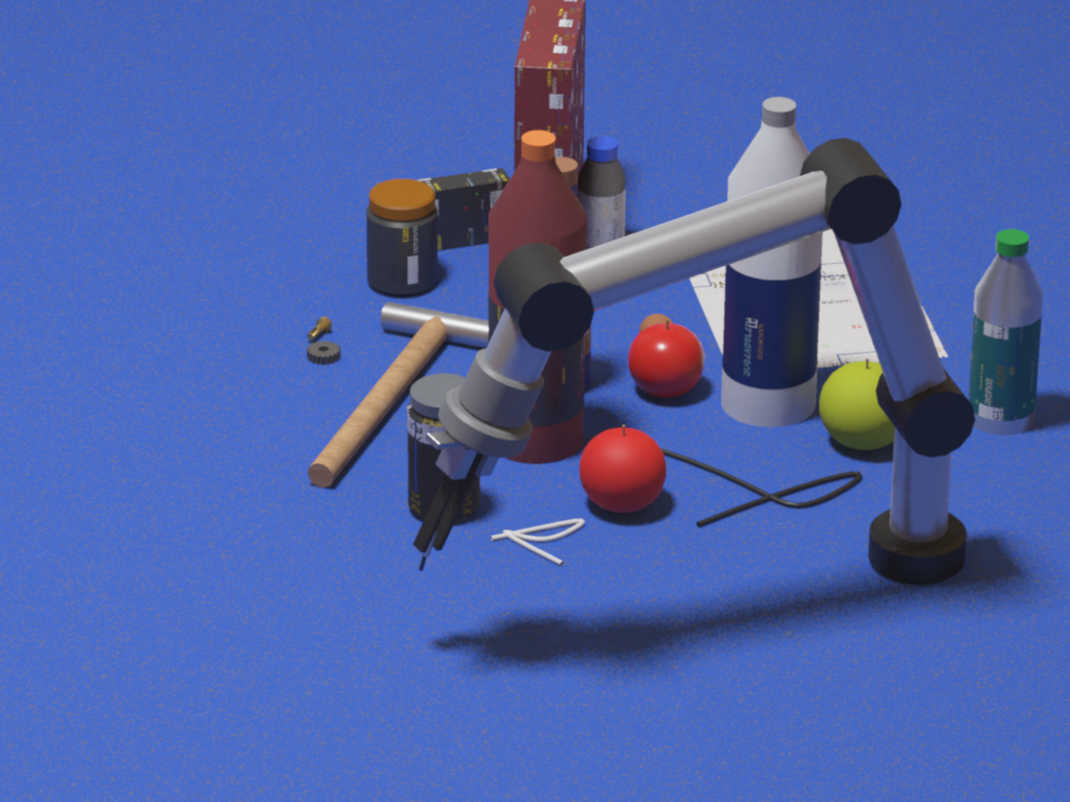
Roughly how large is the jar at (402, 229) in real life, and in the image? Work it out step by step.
Actual size: about 11.4 cm
Opposite edges: (402, 178), (402, 296)
Size in pixels = 296 - 178 = 118 px
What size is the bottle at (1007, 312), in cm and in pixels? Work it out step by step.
Actual size: about 19.8 cm
Opposite edges: (999, 434), (1013, 229)
Size in pixels = sqrt((1013 - 999)^2 + (434 - 229)^2) = 205 px
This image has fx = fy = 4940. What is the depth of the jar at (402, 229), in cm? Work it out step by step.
Depth = focal length * actual size / size in pixels = 4940 * 11.4 / 118 = 477.3 cm
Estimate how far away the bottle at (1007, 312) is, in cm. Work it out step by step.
Depth = focal length * actual size / size in pixels = 4940 * 19.8 / 205 = 477.1 cm
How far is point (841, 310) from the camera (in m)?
4.756
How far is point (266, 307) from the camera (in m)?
4.752
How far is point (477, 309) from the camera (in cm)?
475.2
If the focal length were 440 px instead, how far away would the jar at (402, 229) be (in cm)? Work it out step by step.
Depth = focal length * actual size / size in pixels = 440 * 11.4 / 118 = 42.5 cm
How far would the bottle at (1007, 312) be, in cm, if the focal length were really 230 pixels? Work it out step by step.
Depth = focal length * actual size / size in pixels = 230 * 19.8 / 205 = 22.2 cm
